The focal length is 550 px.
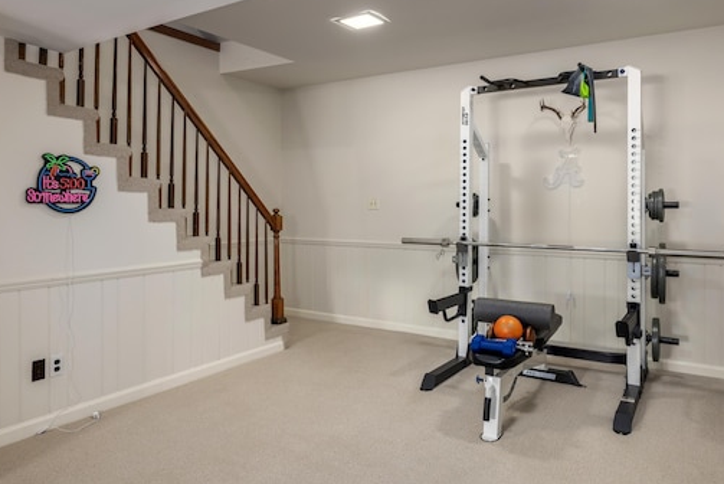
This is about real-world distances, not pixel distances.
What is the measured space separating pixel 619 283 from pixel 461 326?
1.30 m

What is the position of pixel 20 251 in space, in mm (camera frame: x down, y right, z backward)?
(49, -1864, -3047)

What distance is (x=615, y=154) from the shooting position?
422 cm

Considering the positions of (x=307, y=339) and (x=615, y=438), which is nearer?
(x=615, y=438)

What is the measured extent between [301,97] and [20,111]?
321 cm

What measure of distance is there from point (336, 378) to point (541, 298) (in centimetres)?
185

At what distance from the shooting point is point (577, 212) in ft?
14.4

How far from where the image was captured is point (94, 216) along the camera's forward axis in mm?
3370

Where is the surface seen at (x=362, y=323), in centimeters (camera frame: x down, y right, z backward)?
(82, 0, -562)

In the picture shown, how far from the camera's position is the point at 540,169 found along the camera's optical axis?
4530mm

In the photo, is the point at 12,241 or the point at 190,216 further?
the point at 190,216

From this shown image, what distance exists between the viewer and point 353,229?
5658mm

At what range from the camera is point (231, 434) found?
3080 mm

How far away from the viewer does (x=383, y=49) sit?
4.44m

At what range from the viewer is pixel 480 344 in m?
3.18

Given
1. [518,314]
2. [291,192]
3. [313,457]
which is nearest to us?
[313,457]

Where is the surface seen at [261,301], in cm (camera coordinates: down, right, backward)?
(56, -95, -524)

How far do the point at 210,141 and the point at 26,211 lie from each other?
1.43 meters

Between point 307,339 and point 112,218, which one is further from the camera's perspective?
point 307,339

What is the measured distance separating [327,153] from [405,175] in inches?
37.5

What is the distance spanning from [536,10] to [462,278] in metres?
1.93

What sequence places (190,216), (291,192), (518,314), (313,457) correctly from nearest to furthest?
1. (313,457)
2. (518,314)
3. (190,216)
4. (291,192)

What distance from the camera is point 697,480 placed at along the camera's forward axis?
2.53 m
